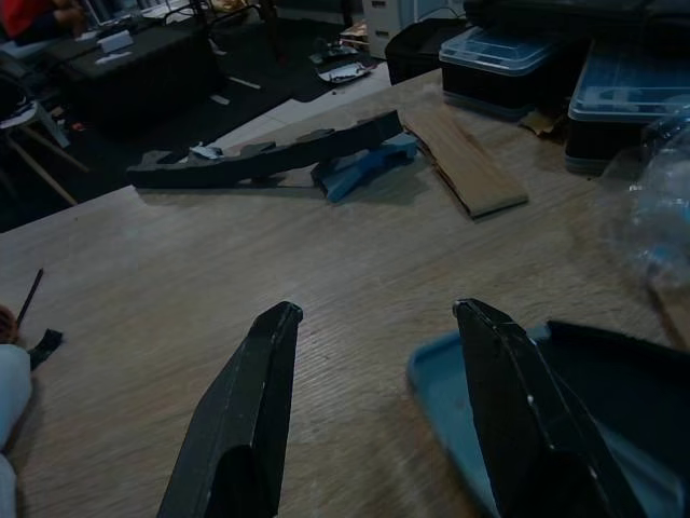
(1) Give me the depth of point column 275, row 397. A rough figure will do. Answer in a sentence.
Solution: Relative to the camera, point column 275, row 397 sits at a depth of 3 inches.
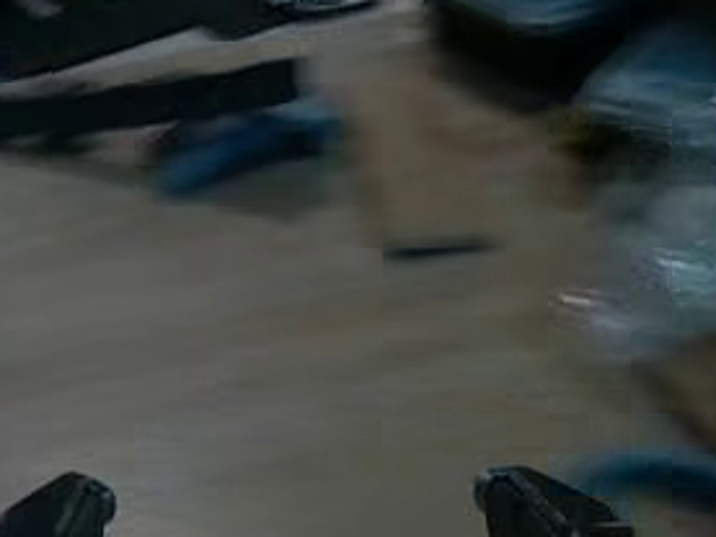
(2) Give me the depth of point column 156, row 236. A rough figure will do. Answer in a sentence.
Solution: Relative to the camera, point column 156, row 236 sits at a depth of 16 inches.
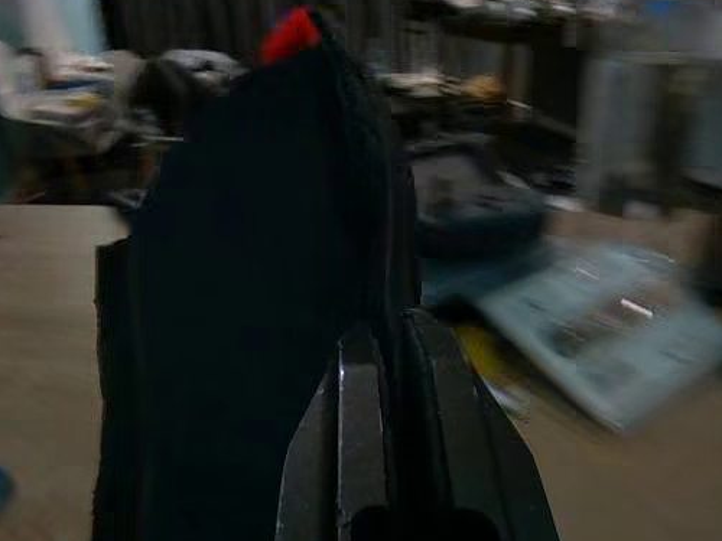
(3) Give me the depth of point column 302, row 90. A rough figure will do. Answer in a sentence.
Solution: Relative to the camera, point column 302, row 90 sits at a depth of 6 inches.
